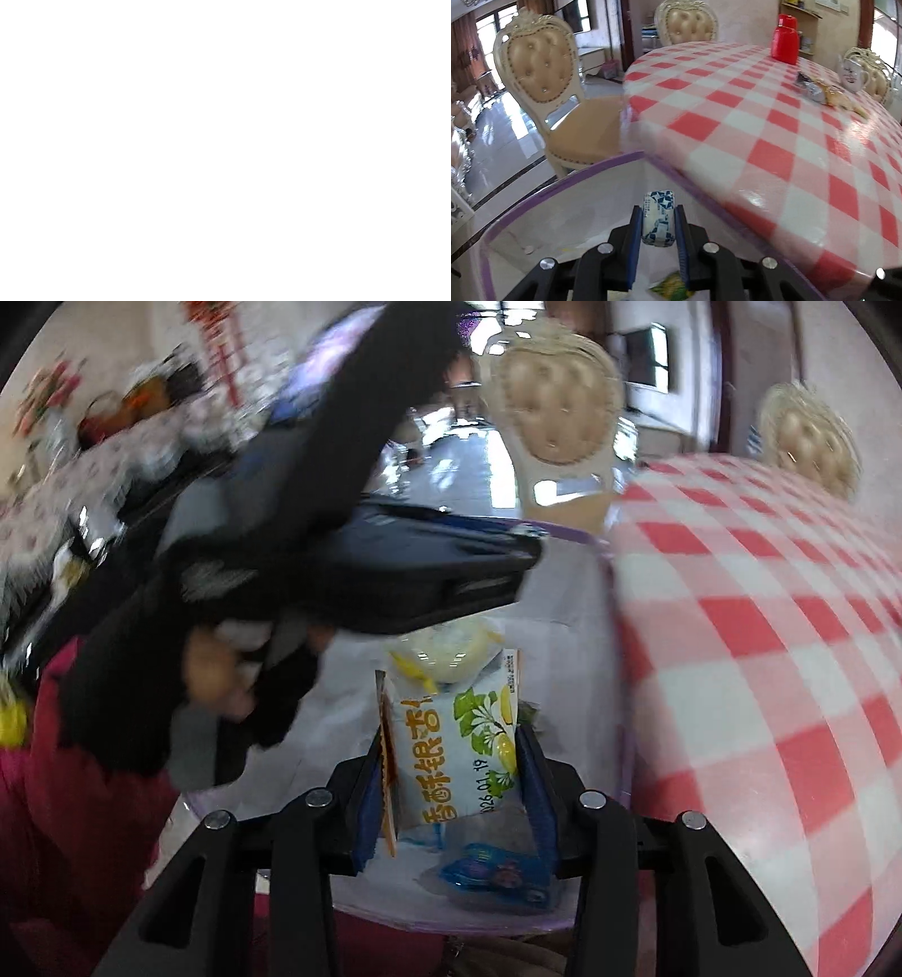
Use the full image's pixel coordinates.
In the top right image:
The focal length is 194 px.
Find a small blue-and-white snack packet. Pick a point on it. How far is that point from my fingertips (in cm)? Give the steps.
Where the fingertips would meet: at (658, 214), depth ≈ 13.1 cm
Small blue-and-white snack packet: at (659, 221), depth ≈ 11.6 cm
Forward = object depth − fingertip depth = 11.6 − 13.1 = -1.5 cm
Right of the fingertips ≈ 0.0 cm
Down from the fingertips ≈ 0.1 cm
Total distance = √(forward² + right² + down²) = √((-1.5)² + 0.0² + 0.1²) = 1.5 cm
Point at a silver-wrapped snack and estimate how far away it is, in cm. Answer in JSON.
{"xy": [813, 90], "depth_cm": 32.2}
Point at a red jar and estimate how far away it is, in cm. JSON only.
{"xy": [784, 39], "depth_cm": 57.0}
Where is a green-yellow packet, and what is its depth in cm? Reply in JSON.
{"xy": [673, 290], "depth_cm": 20.5}
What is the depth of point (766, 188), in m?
0.17
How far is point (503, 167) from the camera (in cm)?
137.8
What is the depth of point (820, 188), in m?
0.16
